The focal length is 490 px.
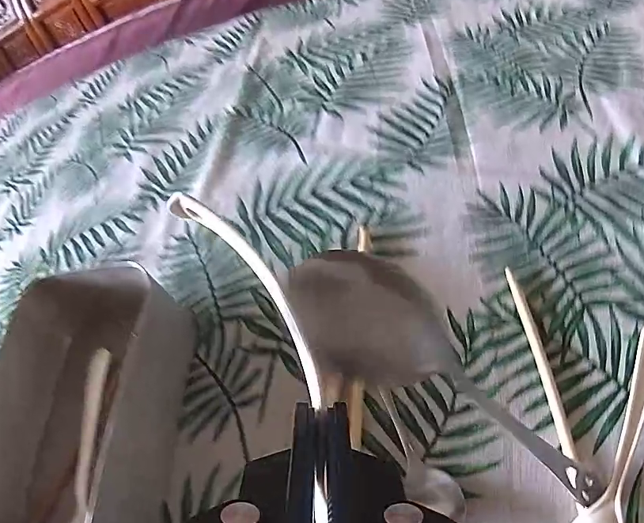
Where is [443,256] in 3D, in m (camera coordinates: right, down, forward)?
(0.067, -0.003, 0.265)

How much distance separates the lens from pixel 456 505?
0.18 m

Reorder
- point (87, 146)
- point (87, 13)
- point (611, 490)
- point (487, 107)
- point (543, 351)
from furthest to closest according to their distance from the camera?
point (87, 13) > point (87, 146) > point (487, 107) > point (543, 351) > point (611, 490)

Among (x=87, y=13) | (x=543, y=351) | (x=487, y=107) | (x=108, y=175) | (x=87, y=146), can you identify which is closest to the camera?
(x=543, y=351)

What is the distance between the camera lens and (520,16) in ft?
1.28

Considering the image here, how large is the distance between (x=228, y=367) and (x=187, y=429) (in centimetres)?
4.2

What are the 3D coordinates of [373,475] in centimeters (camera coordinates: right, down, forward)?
(1.0, 4.3, 9.1)

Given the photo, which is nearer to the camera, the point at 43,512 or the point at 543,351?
the point at 543,351

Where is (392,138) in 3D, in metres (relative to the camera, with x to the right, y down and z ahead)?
(0.050, -0.087, 0.334)

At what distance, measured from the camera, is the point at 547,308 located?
22.9 cm

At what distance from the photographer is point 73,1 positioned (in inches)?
45.44

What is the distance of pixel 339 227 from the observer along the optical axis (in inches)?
11.83

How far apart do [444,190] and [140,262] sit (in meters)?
0.22

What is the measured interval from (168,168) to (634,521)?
408mm

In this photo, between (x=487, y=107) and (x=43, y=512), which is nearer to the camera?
(x=43, y=512)

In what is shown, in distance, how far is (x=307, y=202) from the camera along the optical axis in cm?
32.3

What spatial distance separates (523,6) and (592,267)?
1.007 ft

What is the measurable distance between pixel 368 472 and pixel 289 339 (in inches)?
6.93

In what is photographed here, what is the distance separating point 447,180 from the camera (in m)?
0.30

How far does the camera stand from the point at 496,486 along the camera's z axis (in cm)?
18.7

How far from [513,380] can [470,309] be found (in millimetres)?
45

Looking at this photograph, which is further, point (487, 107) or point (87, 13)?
point (87, 13)

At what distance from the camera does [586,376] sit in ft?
0.66
